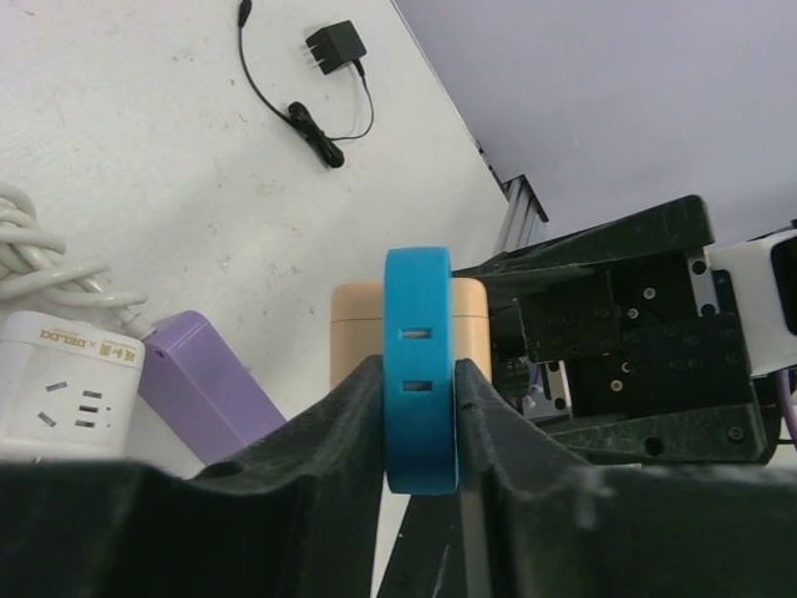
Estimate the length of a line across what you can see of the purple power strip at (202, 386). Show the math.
Actual size ~ 5.6 cm
Opposite edges: (163, 417), (238, 359)
Size in the image = sqrt((238 - 163)**2 + (417 - 359)**2) = 95 px
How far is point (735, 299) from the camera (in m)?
0.24
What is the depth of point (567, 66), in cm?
70.4
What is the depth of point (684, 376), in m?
0.24
